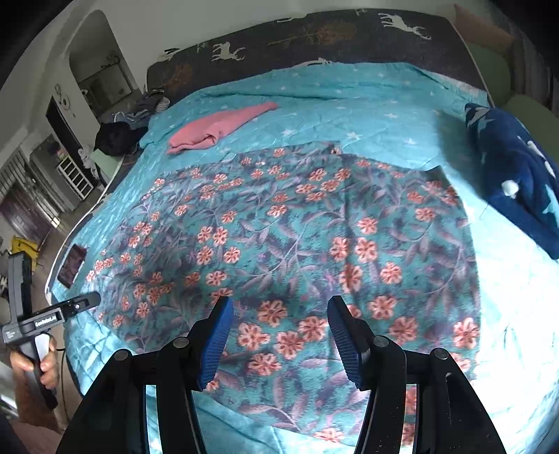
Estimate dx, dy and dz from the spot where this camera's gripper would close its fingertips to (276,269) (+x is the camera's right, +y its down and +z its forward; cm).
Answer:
(-0.5, -1.8, 4.2)

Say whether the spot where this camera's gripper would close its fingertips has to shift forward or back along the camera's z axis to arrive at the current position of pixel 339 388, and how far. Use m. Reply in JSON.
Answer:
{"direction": "back", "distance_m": 0.020}

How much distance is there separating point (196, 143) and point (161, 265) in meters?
0.306

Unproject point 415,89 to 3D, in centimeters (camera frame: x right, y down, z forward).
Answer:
(47.5, -55.2, 49.3)

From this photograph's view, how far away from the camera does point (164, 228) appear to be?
24.7 cm

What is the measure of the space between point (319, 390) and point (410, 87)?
2.852ft

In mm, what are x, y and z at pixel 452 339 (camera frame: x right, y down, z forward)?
(110, 60, 95)

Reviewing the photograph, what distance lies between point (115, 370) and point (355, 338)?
0.311 feet

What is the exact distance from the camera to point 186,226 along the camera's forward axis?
23.5 centimetres

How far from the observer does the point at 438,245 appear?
135 millimetres

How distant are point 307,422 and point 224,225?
188mm

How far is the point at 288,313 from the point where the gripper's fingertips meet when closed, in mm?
22

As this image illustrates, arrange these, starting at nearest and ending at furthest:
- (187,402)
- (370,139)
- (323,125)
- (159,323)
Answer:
(187,402) < (159,323) < (370,139) < (323,125)

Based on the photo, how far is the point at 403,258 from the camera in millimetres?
140

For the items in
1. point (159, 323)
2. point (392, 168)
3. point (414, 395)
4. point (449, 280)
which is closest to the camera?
point (414, 395)

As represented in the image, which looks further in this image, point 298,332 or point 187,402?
point 298,332

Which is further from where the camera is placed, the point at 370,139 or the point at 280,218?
the point at 370,139

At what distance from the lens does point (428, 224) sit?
14.6 cm

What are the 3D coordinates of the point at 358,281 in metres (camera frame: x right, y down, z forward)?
(0.055, 0.025, 0.146)

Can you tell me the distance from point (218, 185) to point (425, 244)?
245mm

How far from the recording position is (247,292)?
16.4 centimetres

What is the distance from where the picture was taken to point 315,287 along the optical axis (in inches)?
6.12

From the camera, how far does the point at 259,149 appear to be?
1.023 ft

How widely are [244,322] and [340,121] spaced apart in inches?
13.79

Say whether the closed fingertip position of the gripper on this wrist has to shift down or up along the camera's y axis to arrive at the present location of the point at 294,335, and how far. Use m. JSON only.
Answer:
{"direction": "down", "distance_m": 0.024}

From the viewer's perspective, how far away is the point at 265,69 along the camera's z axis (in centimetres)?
75.7

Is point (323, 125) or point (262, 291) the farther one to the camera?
point (323, 125)
